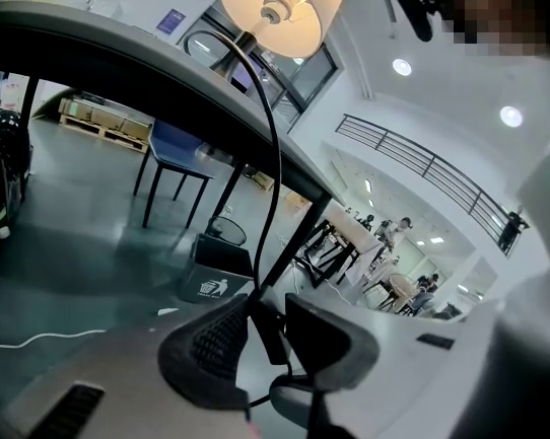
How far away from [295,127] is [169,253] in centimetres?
427.3

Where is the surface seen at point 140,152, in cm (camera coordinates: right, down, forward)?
(-156.2, -80.2, 134.3)

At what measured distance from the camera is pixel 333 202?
1.328m

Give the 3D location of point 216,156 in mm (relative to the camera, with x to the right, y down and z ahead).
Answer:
(-1362, -1500, 3330)

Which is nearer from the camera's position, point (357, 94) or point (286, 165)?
point (286, 165)

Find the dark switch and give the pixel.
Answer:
[267,335]

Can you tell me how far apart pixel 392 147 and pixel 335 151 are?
5.732 feet

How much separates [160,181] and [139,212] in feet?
1.785

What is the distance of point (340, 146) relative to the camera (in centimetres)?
432.5

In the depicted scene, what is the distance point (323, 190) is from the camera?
44.7cm

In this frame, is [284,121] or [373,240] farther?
[284,121]

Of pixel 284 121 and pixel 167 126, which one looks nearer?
pixel 167 126

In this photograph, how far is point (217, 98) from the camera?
12.1cm

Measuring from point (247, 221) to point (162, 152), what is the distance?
1182 millimetres

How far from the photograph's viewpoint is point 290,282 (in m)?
1.290

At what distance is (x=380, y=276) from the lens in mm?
2157

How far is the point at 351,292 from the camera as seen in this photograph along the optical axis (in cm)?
195.6

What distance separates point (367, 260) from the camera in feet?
3.621
